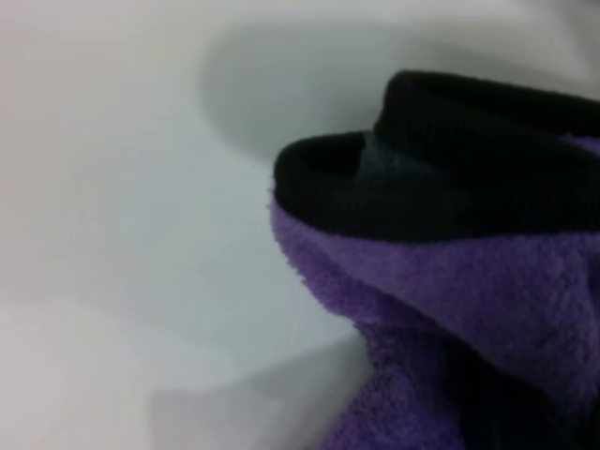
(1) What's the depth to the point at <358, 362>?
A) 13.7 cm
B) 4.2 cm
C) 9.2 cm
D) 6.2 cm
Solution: A) 13.7 cm
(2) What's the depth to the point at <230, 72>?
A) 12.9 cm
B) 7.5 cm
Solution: A) 12.9 cm
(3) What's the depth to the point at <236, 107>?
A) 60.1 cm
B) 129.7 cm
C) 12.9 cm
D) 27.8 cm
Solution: C) 12.9 cm
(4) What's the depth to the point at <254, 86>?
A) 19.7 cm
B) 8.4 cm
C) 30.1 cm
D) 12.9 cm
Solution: D) 12.9 cm
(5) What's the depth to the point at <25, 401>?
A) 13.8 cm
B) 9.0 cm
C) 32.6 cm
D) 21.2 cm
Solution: A) 13.8 cm
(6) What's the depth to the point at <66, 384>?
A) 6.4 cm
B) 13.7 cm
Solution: B) 13.7 cm
